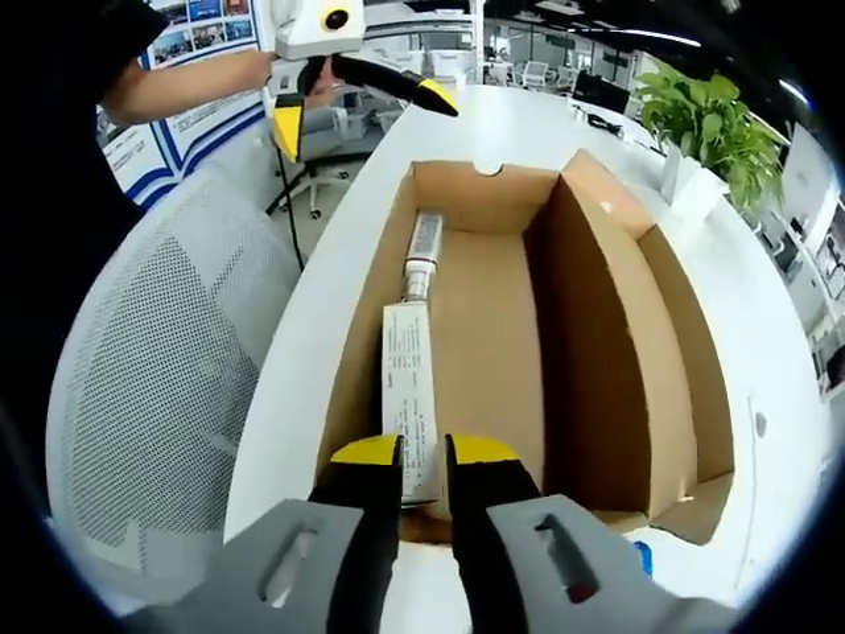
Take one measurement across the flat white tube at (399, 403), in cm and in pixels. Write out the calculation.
Actual span ≈ 2.5 cm
Edges: (381, 405), (433, 401)
Span in pixels = sqrt((433 - 381)^2 + (405 - 401)^2) = 52 px
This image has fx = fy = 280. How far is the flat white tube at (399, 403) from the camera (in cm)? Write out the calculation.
Depth = focal length * actual span / span in pixels = 280 * 2.5 / 52 = 13.5 cm
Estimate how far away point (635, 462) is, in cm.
9.5
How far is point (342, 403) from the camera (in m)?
0.12
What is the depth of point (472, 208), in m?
0.28
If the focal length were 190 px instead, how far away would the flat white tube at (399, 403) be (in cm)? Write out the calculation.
Depth = focal length * actual span / span in pixels = 190 * 2.5 / 52 = 9.1 cm
